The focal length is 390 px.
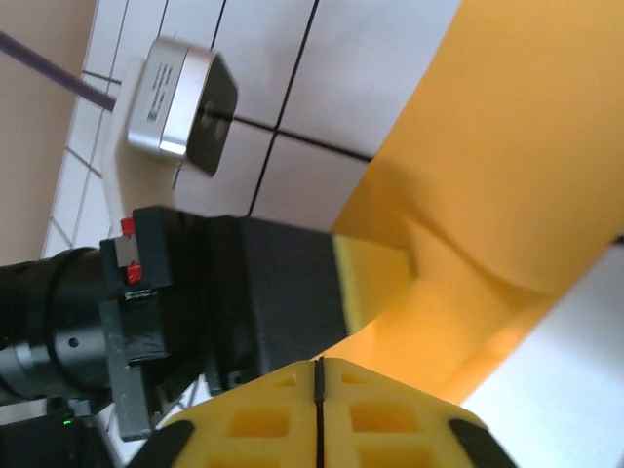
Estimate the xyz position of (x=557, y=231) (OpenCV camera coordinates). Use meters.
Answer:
(0.082, -0.002, 0.127)

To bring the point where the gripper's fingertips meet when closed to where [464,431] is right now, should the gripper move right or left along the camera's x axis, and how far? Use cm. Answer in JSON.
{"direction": "right", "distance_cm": 2.2}

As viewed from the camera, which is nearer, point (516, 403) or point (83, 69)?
point (516, 403)

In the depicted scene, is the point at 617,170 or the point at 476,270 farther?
the point at 476,270

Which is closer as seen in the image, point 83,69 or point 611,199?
point 611,199

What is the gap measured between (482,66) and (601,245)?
79 mm

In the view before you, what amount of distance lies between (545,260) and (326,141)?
11.6 centimetres

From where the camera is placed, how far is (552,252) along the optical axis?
0.420 ft

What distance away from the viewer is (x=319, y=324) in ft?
0.43

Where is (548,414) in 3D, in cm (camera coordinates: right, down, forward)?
(7.8, 5.8, 12.5)

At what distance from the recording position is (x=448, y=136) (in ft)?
0.51

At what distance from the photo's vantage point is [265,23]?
24.2 cm

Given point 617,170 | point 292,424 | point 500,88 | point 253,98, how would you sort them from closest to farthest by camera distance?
point 292,424 < point 617,170 < point 500,88 < point 253,98

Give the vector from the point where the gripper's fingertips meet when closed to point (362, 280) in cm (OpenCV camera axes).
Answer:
(1.6, -2.0, 4.2)

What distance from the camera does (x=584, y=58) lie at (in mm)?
126

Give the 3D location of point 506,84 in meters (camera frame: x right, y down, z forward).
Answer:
(0.072, -0.057, 0.142)

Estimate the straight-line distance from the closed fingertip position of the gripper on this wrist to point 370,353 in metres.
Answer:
0.09

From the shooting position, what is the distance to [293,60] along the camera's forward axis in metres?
0.22

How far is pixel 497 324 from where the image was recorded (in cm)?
13.8

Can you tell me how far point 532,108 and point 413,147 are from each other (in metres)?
0.05

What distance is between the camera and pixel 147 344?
10.8 cm

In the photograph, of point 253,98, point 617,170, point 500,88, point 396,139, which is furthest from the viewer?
point 253,98

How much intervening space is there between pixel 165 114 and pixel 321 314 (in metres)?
0.09

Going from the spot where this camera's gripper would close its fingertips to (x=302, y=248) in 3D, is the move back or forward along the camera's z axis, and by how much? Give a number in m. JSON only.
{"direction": "forward", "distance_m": 0.040}

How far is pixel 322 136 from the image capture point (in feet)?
0.66

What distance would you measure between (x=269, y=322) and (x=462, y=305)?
0.242 ft

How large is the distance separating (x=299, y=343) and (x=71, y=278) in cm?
8.7
